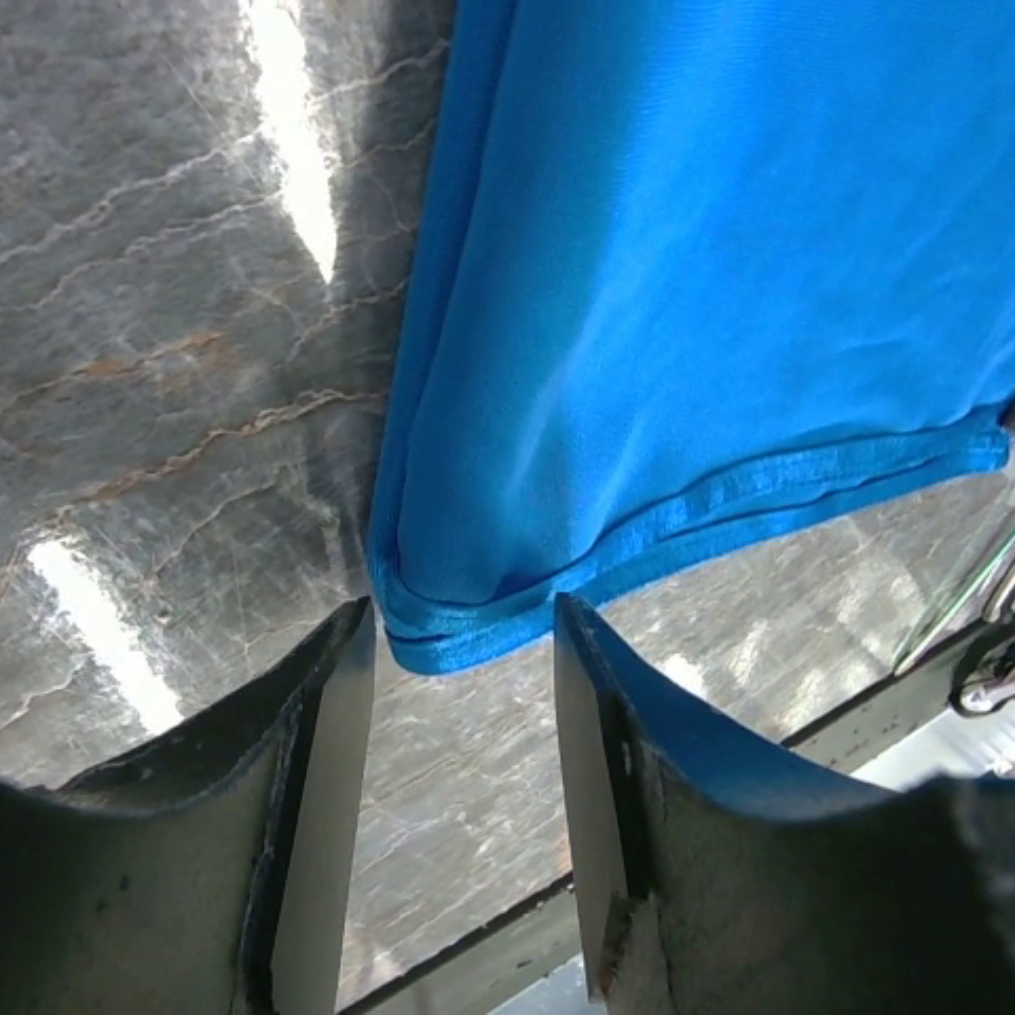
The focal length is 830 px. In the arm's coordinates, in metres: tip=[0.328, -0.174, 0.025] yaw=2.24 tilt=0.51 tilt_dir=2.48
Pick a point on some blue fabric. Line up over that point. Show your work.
Blue fabric: at (751, 252)
Where the gripper would land: (442, 586)
Gap right in the picture ≈ 0.077 m
Gap up in the picture ≈ 0.041 m
Picture right, in the arm's axes = (cos(yaw), sin(yaw)) = (cos(2.24), sin(2.24)) = (-0.620, 0.784)
Picture up, in the arm's axes = (-sin(yaw), cos(yaw)) = (-0.784, -0.620)
Move = gap right · picture right + gap up · picture up = 0.077 · (-0.620, 0.784) + 0.041 · (-0.784, -0.620) = (-0.080, 0.035) m
Target = tip + move = (0.328, -0.174) + (-0.080, 0.035) = (0.248, -0.139) m
Distance to move = √((-0.080)² + 0.035²) = 0.087 m
Lined up to begin with (within 0.02 m)? 0.087 ≥ 0.02, so no
